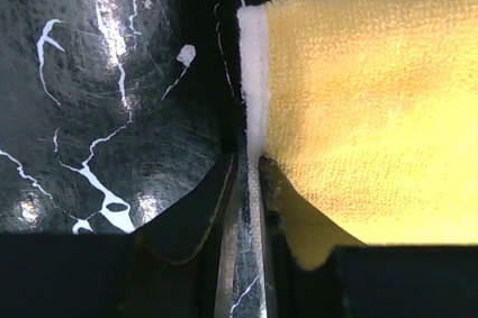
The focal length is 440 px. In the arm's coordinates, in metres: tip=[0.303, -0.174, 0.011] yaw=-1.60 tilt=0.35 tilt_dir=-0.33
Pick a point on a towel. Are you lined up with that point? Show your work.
Towel: pixel (434, 115)
Spot straight below the gripper: (246, 169)
Error right in the picture ≈ 0.055 m
Error up in the picture ≈ 0.027 m
Picture right, in the arm's axes = (cos(yaw), sin(yaw)) = (cos(-1.60), sin(-1.60)) = (-0.029, -1.000)
Picture up, in the arm's axes = (-sin(yaw), cos(yaw)) = (1.000, -0.029)
Move = error right · picture right + error up · picture up = 0.055 · (-0.029, -1.000) + 0.027 · (1.000, -0.029) = (0.025, -0.056) m
New position = tip + move = (0.303, -0.174) + (0.025, -0.056) = (0.328, -0.230) m
Distance to move = √(0.025² + (-0.056)²) = 0.061 m
Lined up (within 0.02 m)? 0.061 ≥ 0.02, so no
